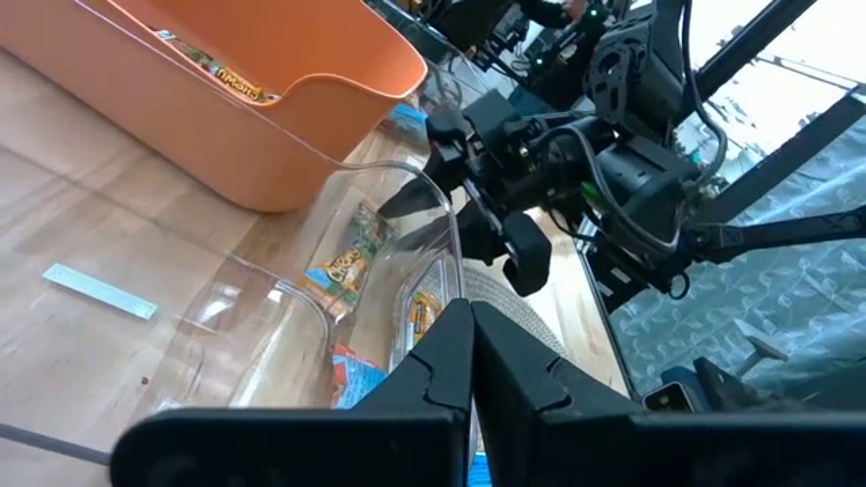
Vector, fingertips to the light blue bar, camera axes x right, y down, z forward, cm.
Answer:
(-17.1, -0.7, 7.5)
